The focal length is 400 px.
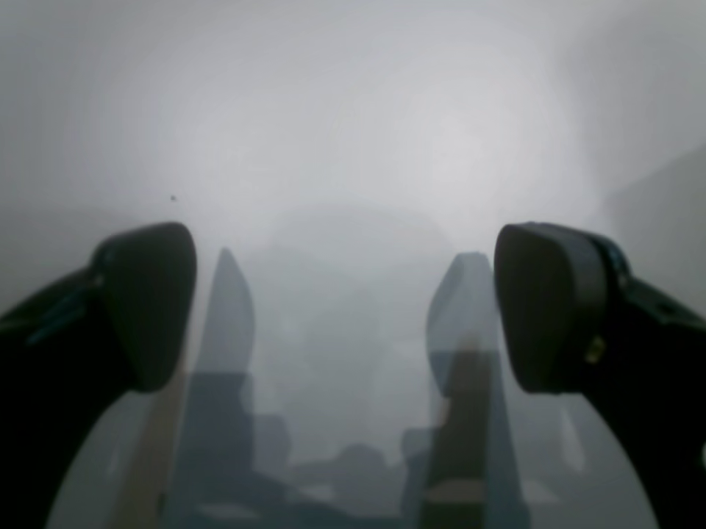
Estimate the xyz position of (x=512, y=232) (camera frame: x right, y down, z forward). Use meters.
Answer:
(0.033, -0.007, 0.083)

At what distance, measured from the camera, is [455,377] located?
4.92 inches

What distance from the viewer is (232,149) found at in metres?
0.13

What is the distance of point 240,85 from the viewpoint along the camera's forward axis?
0.13 metres

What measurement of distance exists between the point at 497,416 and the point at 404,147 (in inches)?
3.54

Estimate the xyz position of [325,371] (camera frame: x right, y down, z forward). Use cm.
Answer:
(-0.9, 3.4, 12.8)

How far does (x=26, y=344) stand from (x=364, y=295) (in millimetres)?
88

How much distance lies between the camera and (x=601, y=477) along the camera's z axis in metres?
0.12

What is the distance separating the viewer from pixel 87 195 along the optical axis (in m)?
0.14

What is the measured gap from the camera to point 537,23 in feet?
0.42

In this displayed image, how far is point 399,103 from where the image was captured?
0.13 m

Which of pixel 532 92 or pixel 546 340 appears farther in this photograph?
pixel 532 92

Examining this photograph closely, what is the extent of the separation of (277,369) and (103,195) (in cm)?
8.3

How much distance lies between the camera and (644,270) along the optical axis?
0.12m

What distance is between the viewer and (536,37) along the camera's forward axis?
12.8 cm

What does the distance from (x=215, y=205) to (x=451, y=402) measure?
0.326ft

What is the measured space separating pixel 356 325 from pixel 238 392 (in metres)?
0.04

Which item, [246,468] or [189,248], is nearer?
[189,248]

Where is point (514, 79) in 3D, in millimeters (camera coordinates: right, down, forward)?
(52, -59, 128)

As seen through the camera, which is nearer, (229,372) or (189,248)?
(189,248)
